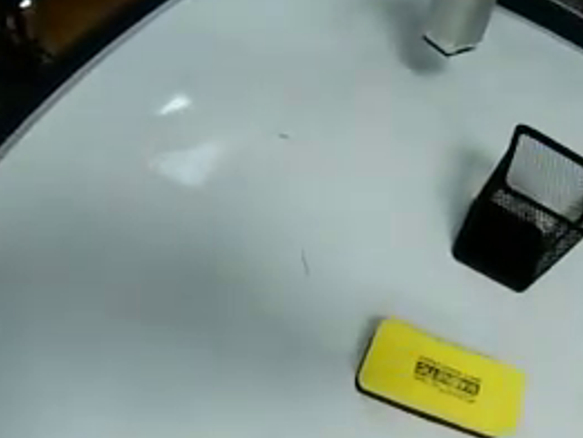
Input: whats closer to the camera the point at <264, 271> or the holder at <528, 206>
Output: holder at <528, 206>
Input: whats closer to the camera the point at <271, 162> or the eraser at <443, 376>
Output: eraser at <443, 376>
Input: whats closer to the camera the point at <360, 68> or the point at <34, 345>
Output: point at <34, 345>
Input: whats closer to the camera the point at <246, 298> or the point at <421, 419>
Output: point at <421, 419>
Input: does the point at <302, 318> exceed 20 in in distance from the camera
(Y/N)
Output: N
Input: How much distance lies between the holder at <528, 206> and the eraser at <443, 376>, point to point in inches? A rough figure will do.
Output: 5
